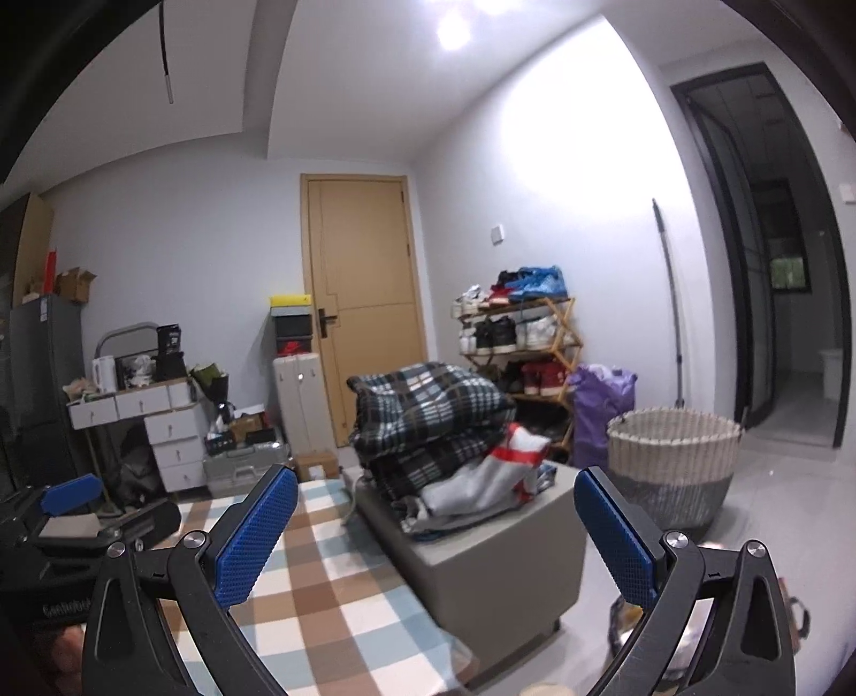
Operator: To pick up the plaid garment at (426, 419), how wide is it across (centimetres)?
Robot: 25.4 centimetres
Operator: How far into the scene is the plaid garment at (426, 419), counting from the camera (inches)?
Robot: 18.5 inches
